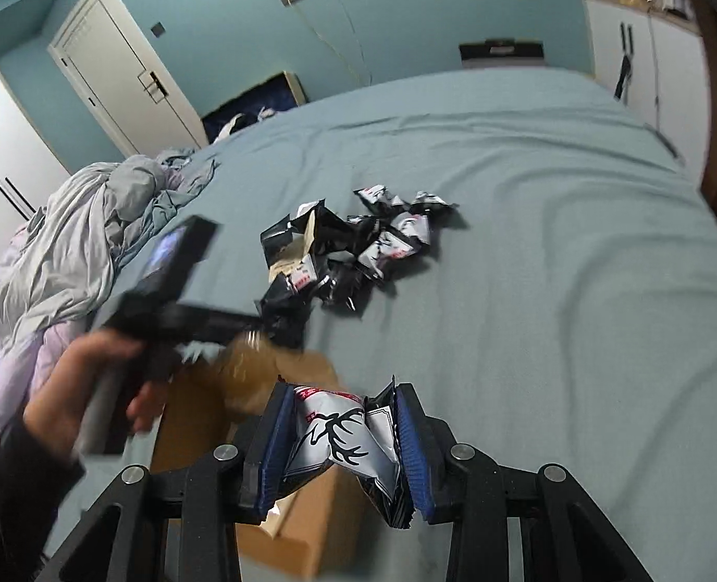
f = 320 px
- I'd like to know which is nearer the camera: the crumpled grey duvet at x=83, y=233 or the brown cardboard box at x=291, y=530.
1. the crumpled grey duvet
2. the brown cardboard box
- 2. the brown cardboard box
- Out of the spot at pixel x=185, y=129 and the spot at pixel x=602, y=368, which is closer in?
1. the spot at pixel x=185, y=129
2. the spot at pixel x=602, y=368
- 2. the spot at pixel x=602, y=368
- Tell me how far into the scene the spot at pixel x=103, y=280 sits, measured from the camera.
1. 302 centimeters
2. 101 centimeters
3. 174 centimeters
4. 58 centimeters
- 4. 58 centimeters
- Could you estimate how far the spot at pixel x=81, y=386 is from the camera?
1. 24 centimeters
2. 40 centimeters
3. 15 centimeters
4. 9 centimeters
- 3. 15 centimeters
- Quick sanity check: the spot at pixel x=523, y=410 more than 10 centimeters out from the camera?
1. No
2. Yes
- 2. Yes
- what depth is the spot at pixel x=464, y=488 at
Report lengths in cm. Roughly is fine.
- 6 centimeters
